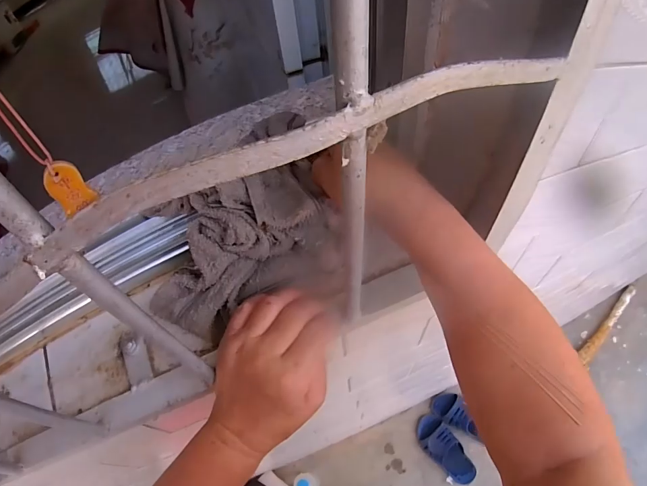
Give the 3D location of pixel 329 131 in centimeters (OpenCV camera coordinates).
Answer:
(0.2, -3.9, 14.2)

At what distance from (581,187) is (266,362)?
0.951 ft

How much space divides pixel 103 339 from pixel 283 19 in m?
0.416

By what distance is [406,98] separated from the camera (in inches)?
5.69

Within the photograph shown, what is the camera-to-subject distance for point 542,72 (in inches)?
6.36

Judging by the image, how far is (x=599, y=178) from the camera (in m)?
0.303

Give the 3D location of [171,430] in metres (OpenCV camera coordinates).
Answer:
(-0.164, 0.189, 0.381)

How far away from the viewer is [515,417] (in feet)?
0.677

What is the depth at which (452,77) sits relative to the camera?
0.146 m

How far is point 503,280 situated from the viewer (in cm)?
23.5

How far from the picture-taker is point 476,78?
15.1 cm

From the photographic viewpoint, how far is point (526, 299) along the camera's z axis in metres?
0.229

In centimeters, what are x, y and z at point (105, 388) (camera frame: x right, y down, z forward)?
(-19.5, 11.9, 31.3)

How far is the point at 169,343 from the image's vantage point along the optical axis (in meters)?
0.223
